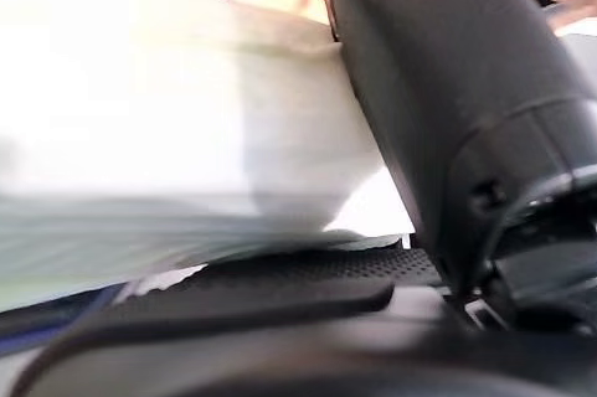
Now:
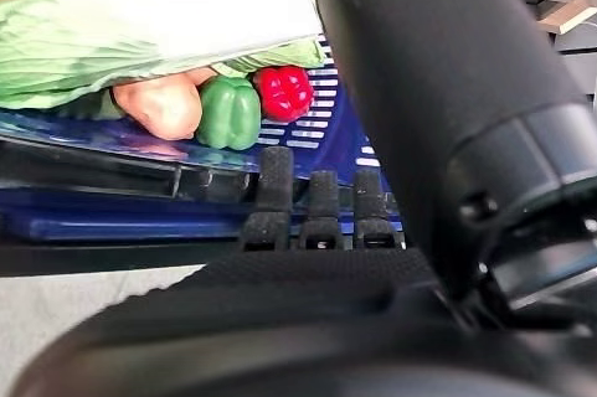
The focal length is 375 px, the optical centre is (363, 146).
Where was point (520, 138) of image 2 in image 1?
moved
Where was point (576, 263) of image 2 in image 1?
on the gripper
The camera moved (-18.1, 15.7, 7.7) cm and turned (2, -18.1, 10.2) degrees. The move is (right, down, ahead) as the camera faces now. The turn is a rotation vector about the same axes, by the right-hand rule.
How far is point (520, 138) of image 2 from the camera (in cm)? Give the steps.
Match in image 1: it moved, so can't triangulate
Estimated depth ≈ 5.5 cm
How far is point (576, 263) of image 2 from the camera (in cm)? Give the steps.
Match in image 1: it moves with the camera, so can't triangulate
Estimated depth ≈ 5.8 cm
